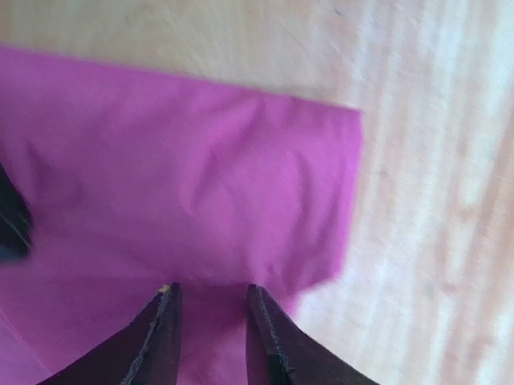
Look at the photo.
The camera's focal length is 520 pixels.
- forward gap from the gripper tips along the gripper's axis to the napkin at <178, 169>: 2 cm
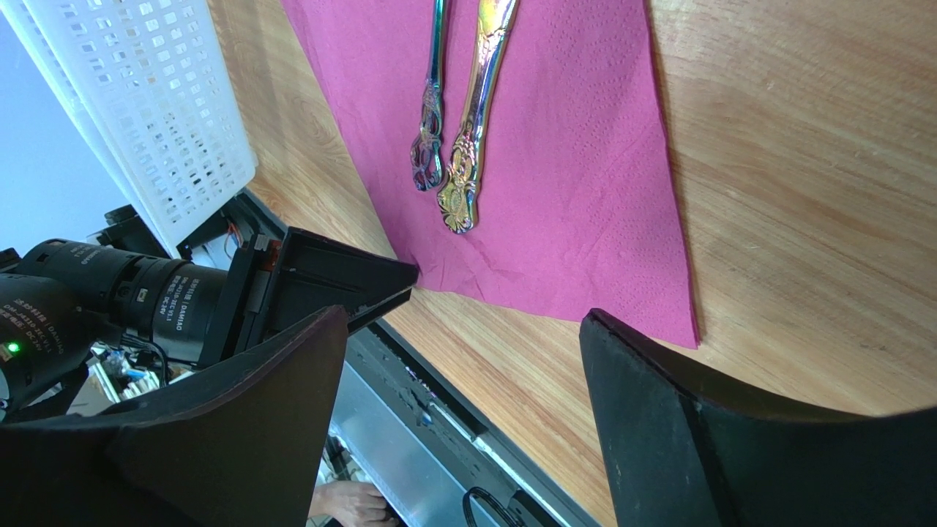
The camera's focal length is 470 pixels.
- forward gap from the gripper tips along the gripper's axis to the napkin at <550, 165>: 6 cm
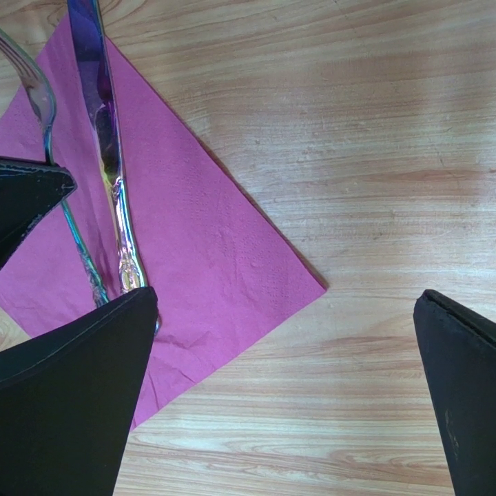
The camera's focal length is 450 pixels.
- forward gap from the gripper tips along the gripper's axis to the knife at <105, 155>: 12 cm
